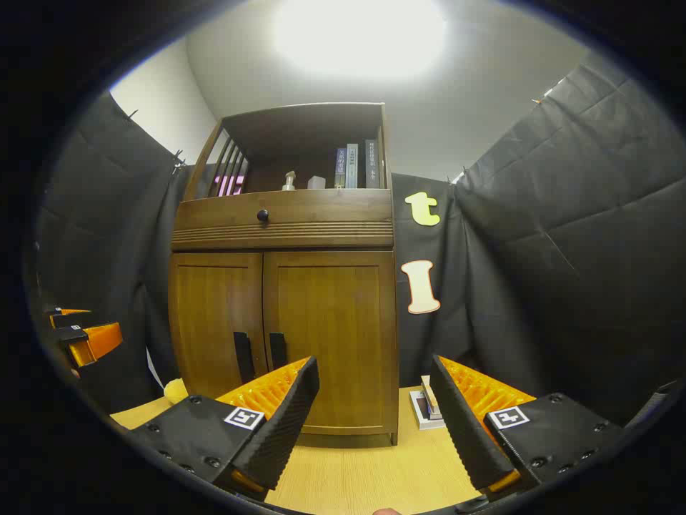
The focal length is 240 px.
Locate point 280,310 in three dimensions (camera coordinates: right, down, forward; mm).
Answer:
(-128, 119, 440)

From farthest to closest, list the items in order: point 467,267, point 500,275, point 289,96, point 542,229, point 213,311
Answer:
1. point 289,96
2. point 467,267
3. point 500,275
4. point 542,229
5. point 213,311

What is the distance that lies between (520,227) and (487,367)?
724 millimetres

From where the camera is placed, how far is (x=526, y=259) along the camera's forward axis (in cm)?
66.5

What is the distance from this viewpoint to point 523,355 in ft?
2.025

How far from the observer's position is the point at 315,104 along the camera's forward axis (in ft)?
1.989

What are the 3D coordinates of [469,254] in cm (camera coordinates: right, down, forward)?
(67.4, -1.8, 110.4)

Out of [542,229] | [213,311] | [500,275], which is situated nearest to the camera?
[213,311]

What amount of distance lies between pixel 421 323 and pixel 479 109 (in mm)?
1891

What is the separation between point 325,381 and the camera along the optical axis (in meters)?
0.410

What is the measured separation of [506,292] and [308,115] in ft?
3.694

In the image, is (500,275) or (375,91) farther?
(375,91)

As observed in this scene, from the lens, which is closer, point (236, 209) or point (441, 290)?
point (236, 209)

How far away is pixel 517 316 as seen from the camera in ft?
2.326

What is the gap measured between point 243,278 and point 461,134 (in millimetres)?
1922

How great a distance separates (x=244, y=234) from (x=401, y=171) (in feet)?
4.587

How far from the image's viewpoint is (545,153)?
1.668 ft

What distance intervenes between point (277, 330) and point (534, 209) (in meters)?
0.930

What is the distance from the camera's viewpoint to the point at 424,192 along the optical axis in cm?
139.5

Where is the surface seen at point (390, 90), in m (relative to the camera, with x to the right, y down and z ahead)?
(0.283, -1.395, 1.240)

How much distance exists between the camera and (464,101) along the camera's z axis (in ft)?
3.950

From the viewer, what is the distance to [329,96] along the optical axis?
132.9cm

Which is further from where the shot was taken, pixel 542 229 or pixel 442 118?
pixel 442 118
